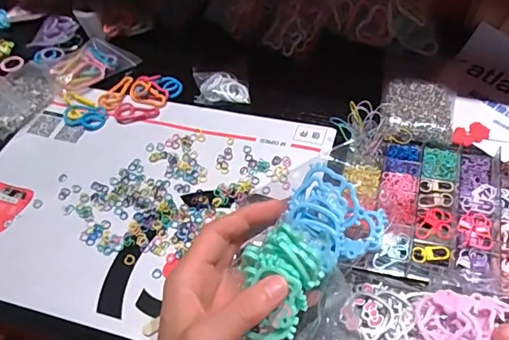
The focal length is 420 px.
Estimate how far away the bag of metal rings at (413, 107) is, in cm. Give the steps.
Edge pixels: (380, 109), (453, 109)
Real size ≈ 7.5 cm
Size in the image = 453 − 380 = 73 px
Distance = focal length × real size / size in the image = 420 × 7.5 / 73 = 43.2 cm
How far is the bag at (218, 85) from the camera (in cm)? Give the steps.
Edge pixels: (194, 99), (250, 99)
Real size ≈ 6.2 cm
Size in the image = 250 − 194 = 56 px
Distance = focal length × real size / size in the image = 420 × 6.2 / 56 = 46.5 cm
